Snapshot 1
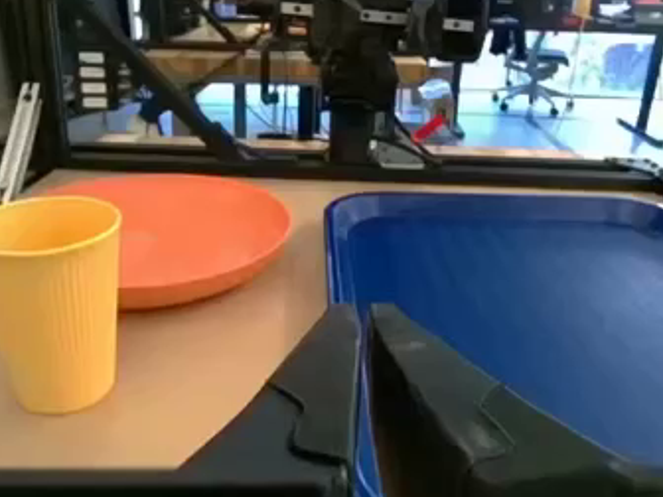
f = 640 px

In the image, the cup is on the left.
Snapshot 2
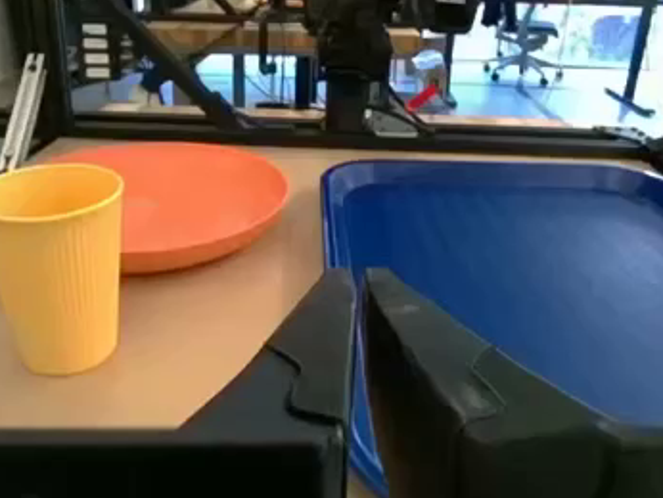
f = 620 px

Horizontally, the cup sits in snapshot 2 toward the left.
